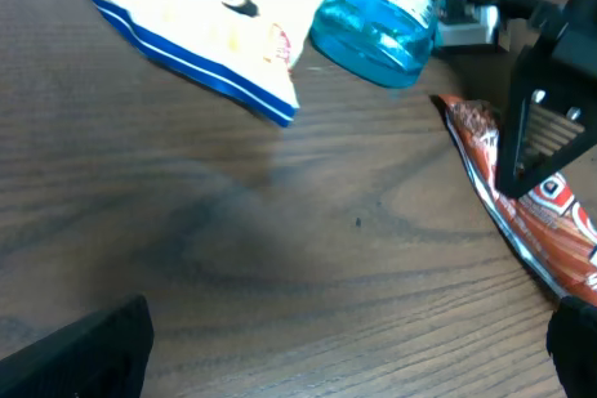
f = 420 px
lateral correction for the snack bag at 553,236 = right
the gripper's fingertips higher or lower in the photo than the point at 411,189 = lower
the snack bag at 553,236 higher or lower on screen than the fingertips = higher
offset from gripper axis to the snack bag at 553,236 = 0.122 meters right and 0.071 meters down
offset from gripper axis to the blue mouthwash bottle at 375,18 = 0.017 meters right and 0.044 meters up
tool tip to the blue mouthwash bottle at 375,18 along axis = 0.204 meters
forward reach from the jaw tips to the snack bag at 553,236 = 0.135 meters
